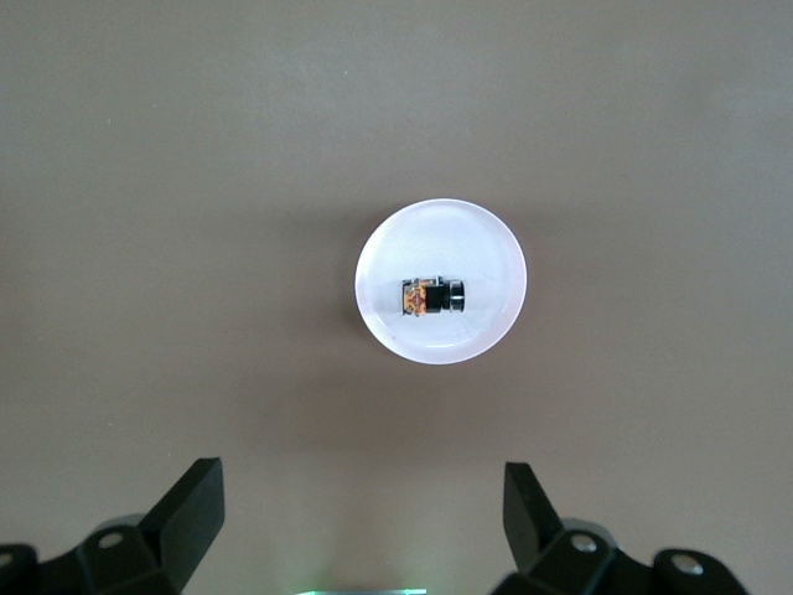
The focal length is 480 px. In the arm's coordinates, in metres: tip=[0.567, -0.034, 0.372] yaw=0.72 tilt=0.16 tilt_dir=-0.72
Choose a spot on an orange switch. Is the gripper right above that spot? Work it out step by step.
Orange switch: at (428, 299)
Spot straight below the gripper: (378, 260)
Gap right in the image ≈ 0.051 m
Gap up in the image ≈ -0.037 m
Image right, in the arm's axes = (cos(yaw), sin(yaw)) = (cos(0.72), sin(0.72)) = (0.752, 0.659)
Image up, in the arm's axes = (-sin(yaw), cos(yaw)) = (-0.659, 0.752)
Move = gap right × image right + gap up × image up = 0.051 × (0.752, 0.659) + (-0.037) × (-0.659, 0.752) = (0.063, 0.006) m
Target = tip + move = (0.567, -0.034) + (0.063, 0.006) = (0.630, -0.028) m
Length of the move = √(0.063² + 0.006²) = 0.063 m
Lined up (within 0.02 m)? 0.063 ≥ 0.02, so no
